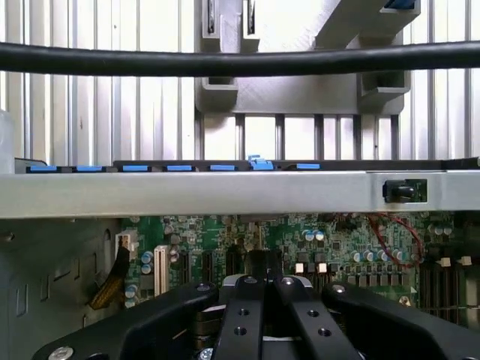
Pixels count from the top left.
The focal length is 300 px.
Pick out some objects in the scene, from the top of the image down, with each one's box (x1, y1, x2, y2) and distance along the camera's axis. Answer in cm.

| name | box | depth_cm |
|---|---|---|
| gray metal bracket | [0, 170, 480, 218] | 11.2 |
| green circuit board | [123, 212, 459, 307] | 27.3 |
| red wire | [368, 213, 423, 268] | 27.2 |

